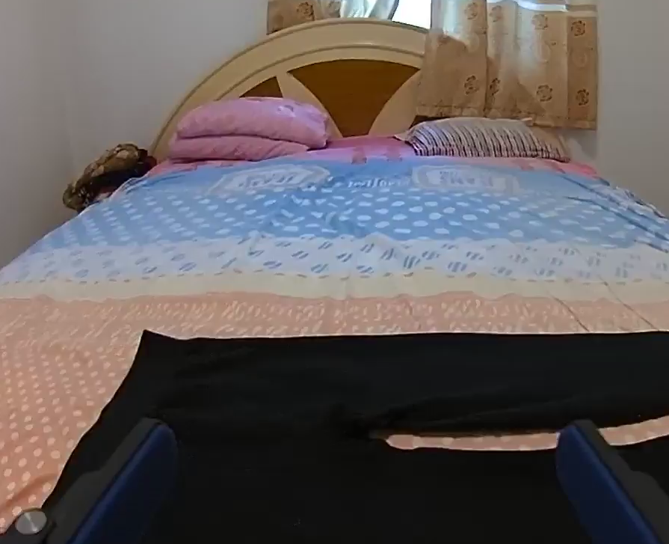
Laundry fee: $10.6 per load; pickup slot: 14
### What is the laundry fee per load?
The laundry fee is $10.6 per load.

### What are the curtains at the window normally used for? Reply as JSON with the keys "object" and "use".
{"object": "curtains", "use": "covering a window to block light and give privacy"}

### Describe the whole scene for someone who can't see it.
A bedroom with pale walls holds a large bed covered in a blue, white and peach patterned sheet, with pink and striped pillows at the far end. Behind the pillows is a headboard, and patterned tan curtains hang at a window above it. A piece of black fabric is spread on the near part of the bed, with the gripper's dark blue fingers in front.

### What's the camera's distance to pixel x=214, y=50?
~73.7 inches

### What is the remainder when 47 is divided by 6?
The remainder is 5.

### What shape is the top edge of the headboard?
A curved arch

### I want to know how far the bed at x=4, y=379 is from the camera.
~16.8 inches

### Please tell me whether the striped pillow at x=481, y=136 or pixel x=668, y=400 is farther from the camera.
the striped pillow at x=481, y=136

